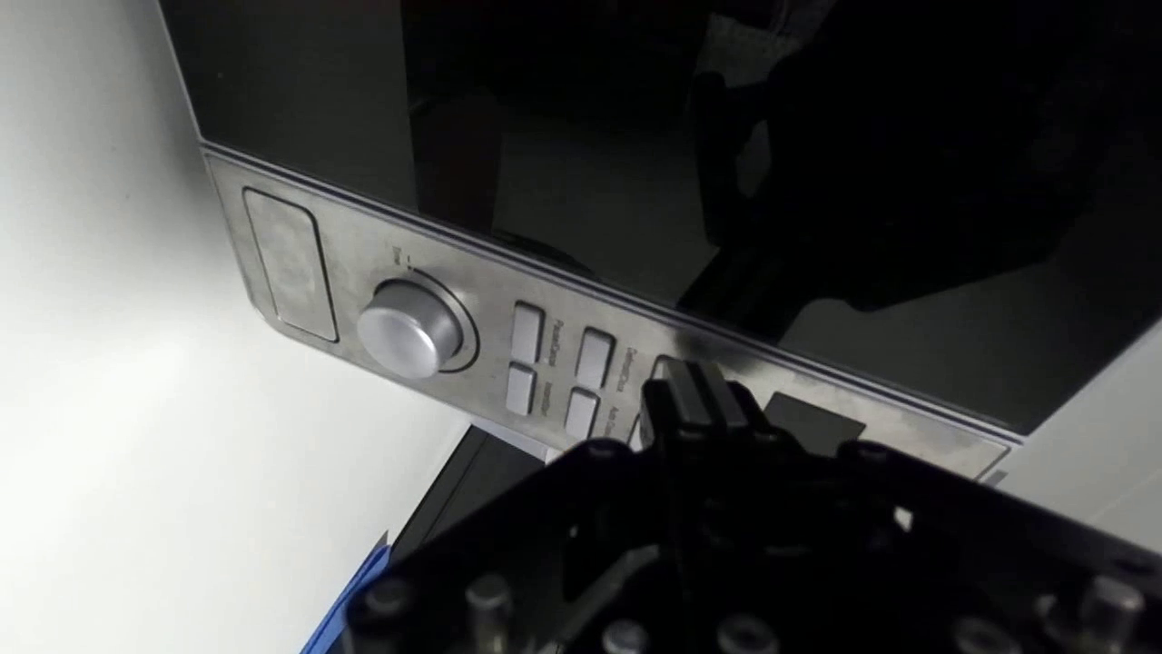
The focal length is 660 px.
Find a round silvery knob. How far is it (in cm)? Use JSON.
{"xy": [412, 330], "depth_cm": 19.8}
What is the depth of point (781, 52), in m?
0.120
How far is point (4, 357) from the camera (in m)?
0.191
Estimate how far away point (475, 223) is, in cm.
17.5
